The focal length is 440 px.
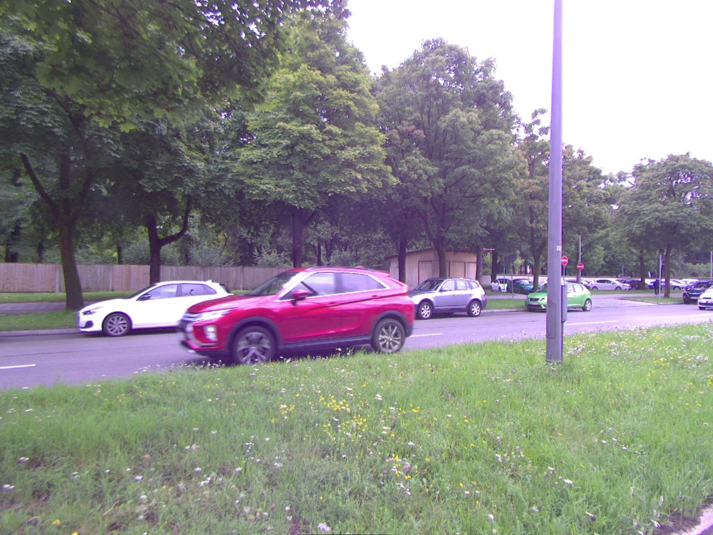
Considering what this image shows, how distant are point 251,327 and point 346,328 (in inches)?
65.8

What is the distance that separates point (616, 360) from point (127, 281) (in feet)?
103

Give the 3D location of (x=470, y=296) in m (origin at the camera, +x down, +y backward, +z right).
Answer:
(1.22, -19.10, 4.94)

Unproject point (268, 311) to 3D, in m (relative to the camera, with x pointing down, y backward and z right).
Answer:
(0.70, -7.18, -1.44)

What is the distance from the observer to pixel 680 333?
8851mm

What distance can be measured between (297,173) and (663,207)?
100 feet

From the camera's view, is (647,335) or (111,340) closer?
(647,335)

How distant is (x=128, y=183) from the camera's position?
643 inches

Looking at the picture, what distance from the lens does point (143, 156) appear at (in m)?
14.2

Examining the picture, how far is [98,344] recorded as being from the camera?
9321 mm

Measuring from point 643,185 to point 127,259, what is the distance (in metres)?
41.7

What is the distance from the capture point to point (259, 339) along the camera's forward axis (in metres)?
7.14

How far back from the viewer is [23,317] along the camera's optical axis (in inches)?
507

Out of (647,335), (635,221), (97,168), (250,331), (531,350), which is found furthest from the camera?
(635,221)

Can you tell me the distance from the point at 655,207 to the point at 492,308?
20625mm

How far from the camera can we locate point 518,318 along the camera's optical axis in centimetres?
1566

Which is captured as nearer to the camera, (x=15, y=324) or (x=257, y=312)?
(x=257, y=312)

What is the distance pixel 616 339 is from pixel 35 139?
1359 cm

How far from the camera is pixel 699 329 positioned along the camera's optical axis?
391 inches

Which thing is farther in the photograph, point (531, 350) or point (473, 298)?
point (473, 298)

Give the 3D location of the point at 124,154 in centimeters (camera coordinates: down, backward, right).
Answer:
(-313, -1253, -669)

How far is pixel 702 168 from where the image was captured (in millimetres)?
32905

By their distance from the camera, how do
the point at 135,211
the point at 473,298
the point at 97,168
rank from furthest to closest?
1. the point at 135,211
2. the point at 473,298
3. the point at 97,168
